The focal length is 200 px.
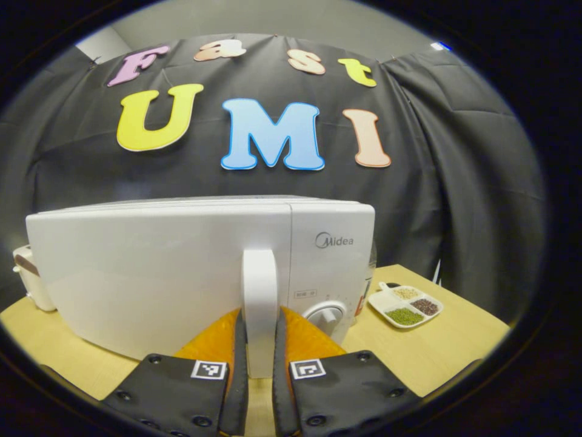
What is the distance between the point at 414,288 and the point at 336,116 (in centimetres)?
74.5

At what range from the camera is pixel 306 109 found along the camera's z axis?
65.4cm

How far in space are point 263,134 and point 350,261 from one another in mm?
595

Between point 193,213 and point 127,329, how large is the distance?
16.7cm

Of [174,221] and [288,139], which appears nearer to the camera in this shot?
[174,221]

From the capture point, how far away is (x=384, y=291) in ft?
1.417

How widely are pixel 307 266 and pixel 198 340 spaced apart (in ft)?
0.330

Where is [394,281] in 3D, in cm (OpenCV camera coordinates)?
(32.1, 20.8, 49.9)

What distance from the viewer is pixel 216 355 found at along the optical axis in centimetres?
7.0

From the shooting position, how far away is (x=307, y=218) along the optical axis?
0.143 metres

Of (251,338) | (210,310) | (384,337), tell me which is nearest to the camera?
(251,338)

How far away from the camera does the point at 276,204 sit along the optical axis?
0.139 m

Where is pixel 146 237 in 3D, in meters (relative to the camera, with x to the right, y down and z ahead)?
(-0.106, 0.016, 0.113)

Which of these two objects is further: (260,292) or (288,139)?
(288,139)

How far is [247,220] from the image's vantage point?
13.1 cm

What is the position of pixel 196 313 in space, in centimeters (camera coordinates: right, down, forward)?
(-7.6, 9.1, 13.0)

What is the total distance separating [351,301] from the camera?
17.6cm

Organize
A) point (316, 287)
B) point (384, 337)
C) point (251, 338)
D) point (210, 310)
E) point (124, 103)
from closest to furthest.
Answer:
point (251, 338), point (210, 310), point (316, 287), point (384, 337), point (124, 103)

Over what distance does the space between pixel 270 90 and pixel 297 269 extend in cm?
78.1

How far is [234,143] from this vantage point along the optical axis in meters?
0.578

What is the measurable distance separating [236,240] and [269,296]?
0.050 m

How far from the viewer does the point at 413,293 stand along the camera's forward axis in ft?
1.314

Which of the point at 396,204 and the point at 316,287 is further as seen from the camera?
the point at 396,204
